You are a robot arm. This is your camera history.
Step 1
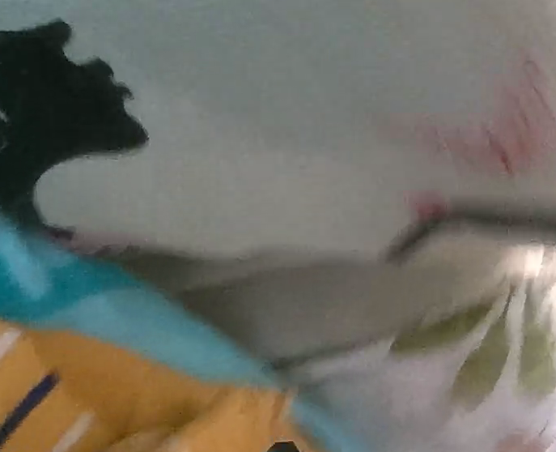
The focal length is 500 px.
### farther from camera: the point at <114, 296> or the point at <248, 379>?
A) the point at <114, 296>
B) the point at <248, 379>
B

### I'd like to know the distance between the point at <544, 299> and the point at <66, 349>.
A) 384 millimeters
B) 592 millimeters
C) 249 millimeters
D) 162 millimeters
C

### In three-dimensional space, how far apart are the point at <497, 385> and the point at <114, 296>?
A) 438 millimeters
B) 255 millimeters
B

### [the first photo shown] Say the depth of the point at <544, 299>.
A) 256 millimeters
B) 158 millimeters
A

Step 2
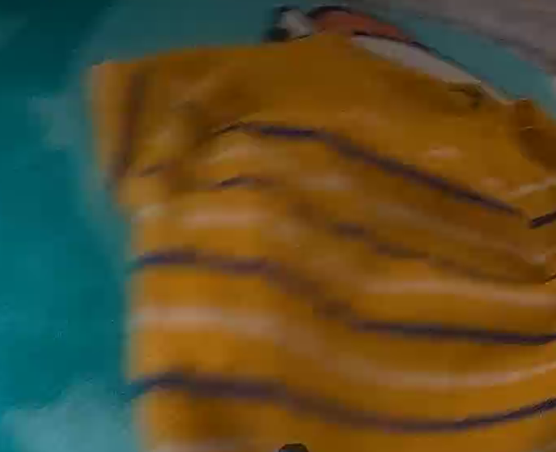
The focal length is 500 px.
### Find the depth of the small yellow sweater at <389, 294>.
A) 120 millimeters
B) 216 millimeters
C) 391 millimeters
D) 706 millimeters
B

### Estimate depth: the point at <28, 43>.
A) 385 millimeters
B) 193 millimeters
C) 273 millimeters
C

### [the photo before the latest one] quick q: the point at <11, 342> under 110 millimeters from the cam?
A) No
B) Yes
A

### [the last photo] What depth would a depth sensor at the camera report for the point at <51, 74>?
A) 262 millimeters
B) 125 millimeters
A

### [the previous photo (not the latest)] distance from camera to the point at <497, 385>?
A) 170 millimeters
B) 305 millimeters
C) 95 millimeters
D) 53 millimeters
B

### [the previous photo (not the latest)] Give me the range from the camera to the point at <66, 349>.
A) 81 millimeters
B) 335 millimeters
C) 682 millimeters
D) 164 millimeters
D

